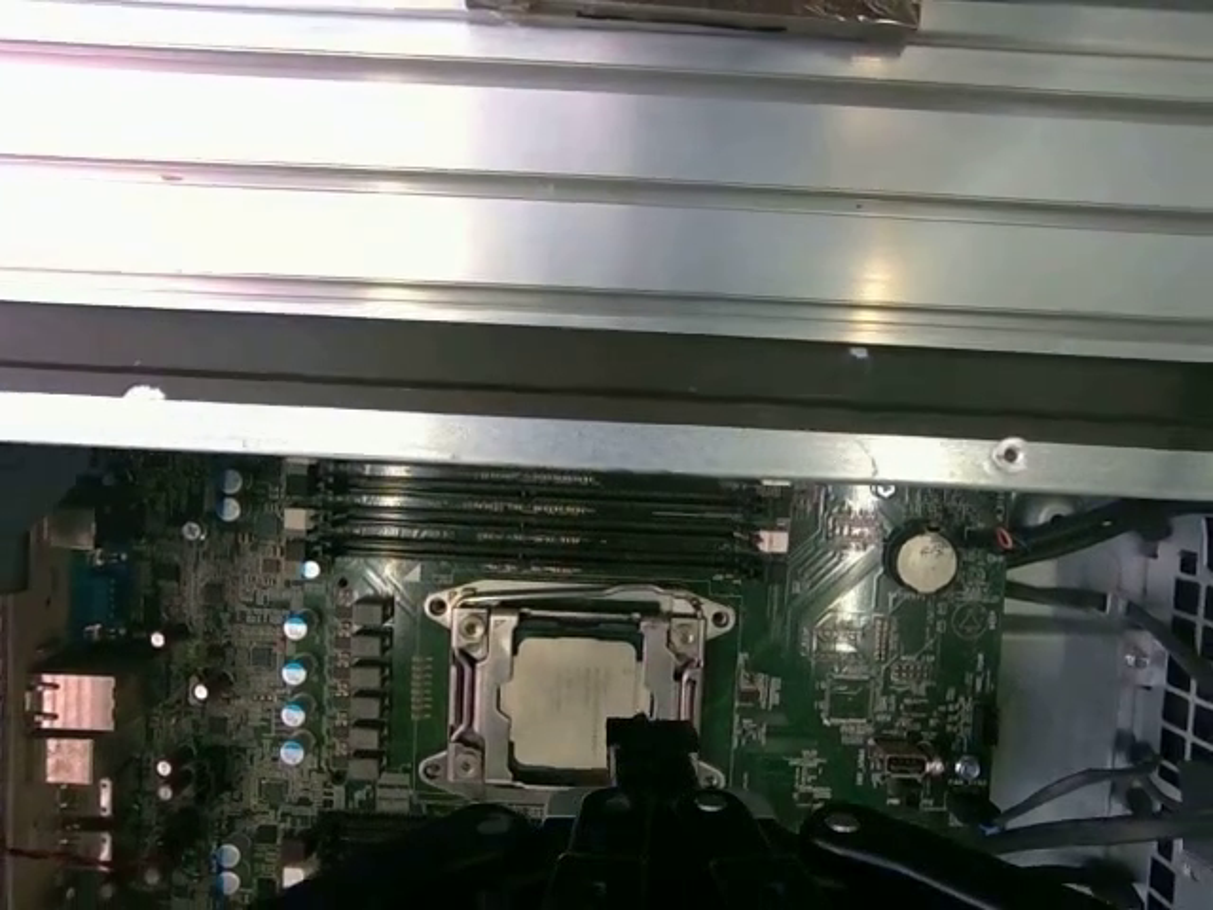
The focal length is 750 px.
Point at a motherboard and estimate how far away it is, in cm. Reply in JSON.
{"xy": [317, 655], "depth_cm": 25.3}
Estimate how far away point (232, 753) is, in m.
0.254
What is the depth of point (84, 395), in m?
0.099
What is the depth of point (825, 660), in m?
0.256
